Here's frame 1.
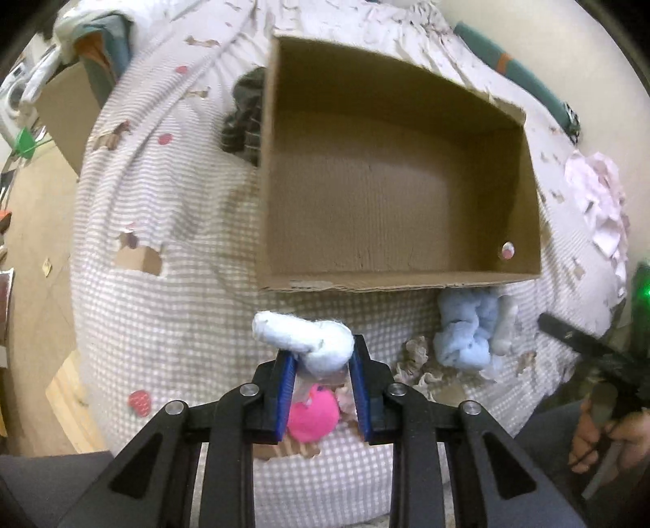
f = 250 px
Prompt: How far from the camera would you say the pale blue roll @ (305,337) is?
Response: 9.6 centimeters

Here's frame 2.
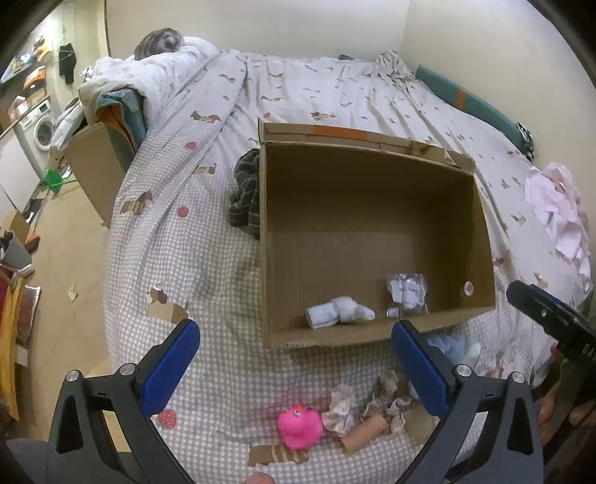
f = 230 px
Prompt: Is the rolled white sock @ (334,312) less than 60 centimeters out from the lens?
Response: yes

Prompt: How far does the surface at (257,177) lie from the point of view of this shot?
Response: 31.1 centimeters

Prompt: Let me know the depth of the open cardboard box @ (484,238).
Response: 22.4 centimeters

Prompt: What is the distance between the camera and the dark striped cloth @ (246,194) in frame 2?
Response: 30.8 centimeters

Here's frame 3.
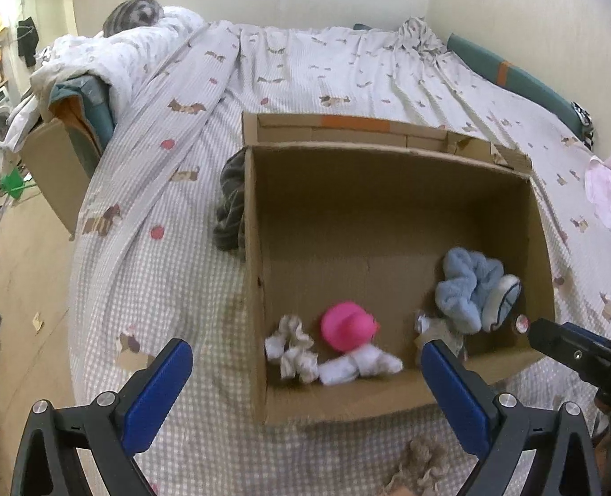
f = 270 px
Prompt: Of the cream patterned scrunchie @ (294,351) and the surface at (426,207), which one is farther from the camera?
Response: the surface at (426,207)

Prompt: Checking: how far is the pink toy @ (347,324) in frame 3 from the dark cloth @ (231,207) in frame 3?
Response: 17.3 centimeters

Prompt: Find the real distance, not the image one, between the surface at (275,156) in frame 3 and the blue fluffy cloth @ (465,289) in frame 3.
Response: 22.0 centimeters

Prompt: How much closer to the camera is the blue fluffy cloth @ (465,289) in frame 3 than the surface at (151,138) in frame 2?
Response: 13.7 centimeters

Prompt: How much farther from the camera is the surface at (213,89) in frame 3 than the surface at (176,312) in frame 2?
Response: 28.4 centimeters

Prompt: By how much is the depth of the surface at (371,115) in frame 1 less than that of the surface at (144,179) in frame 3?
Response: 12.0 centimeters

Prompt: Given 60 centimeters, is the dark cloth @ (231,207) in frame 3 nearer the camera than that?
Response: yes

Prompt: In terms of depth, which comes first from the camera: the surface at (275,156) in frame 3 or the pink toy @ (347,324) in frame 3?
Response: the surface at (275,156) in frame 3

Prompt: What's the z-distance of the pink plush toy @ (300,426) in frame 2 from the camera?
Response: 16.2 centimeters

